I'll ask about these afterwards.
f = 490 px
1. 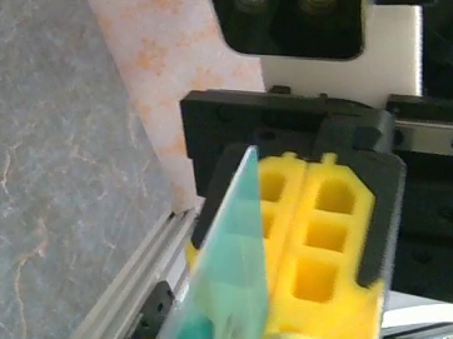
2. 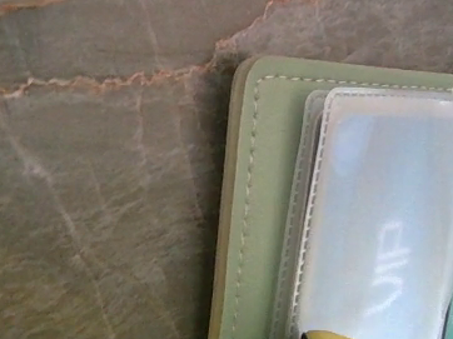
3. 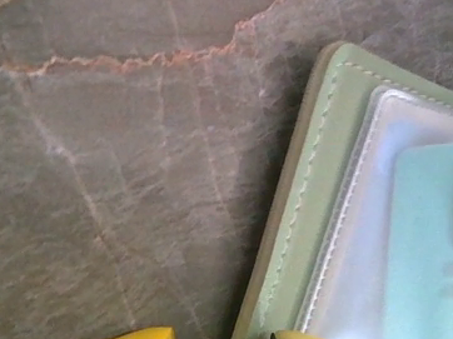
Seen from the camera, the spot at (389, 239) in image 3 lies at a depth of 0.10 metres.
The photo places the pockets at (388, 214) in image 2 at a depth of 0.10 metres.
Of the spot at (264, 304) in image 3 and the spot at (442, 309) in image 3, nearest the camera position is the spot at (264, 304) in image 3.
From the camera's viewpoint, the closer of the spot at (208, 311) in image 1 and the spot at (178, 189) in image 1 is the spot at (208, 311) in image 1.
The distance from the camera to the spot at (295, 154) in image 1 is 0.14 metres.
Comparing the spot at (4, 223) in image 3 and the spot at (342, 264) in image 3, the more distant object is the spot at (342, 264) in image 3.
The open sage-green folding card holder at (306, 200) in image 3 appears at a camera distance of 0.09 metres.
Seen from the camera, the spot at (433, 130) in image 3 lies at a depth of 0.10 metres.
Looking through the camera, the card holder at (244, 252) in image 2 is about 0.09 metres away.
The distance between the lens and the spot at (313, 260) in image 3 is 0.09 metres.
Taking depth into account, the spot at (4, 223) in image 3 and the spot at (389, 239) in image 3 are 0.07 metres apart.
